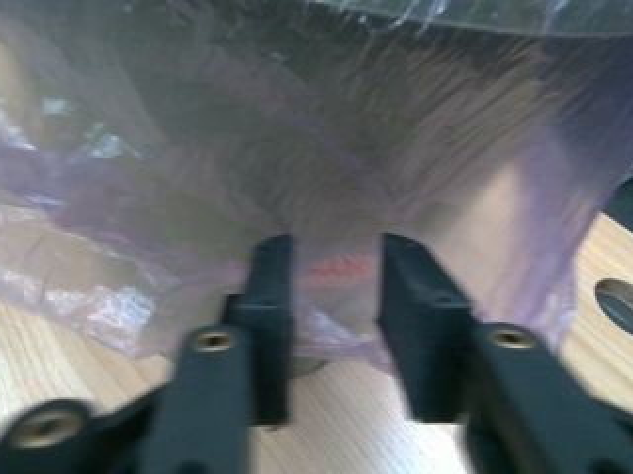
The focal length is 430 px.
I need to know: is the spot at (275,445) nearer the camera than the spot at (161,451) is? Reply YES or NO. -> NO
Work out how far the spot at (78,354) is from the camera's viewpoint. Give it in millimetres. -> 206 mm
Estimate the true distance between the spot at (632,356) and the spot at (315,362). Give it in millimetres. -> 208 mm
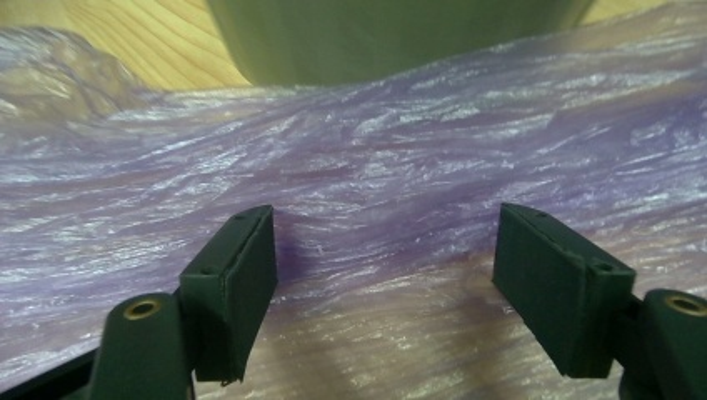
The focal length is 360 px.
I need to know: is the spot at (230,129) nearer the camera than the spot at (559,330) is? Reply YES or NO. -> NO
Work out how far the spot at (564,340) is from the camera's viewpoint. Give it in millimetres. -> 68 mm
Estimate the true distance between the spot at (35,107) and the spot at (681,82). Give it in millimetres. -> 267 mm
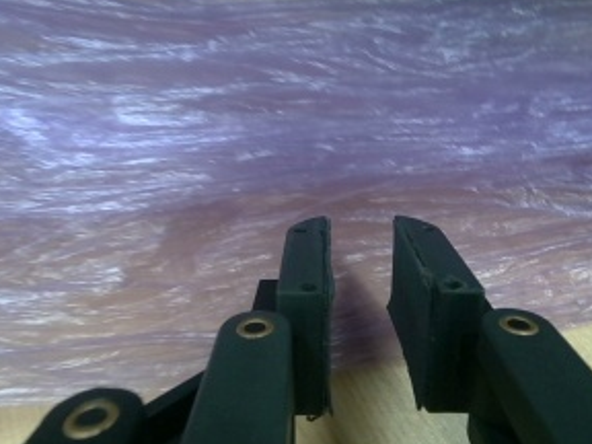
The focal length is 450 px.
I need to know: is the spot at (155,377) nearer the camera than the spot at (118,46) is? Reply YES or NO. -> YES
Work out how far the spot at (387,414) is from the camera's viewpoint. Give it in millimetres. -> 102 mm
Estimate the true distance between the spot at (151,338) and the spot at (66,270). Give it in millimetres. -> 30 mm
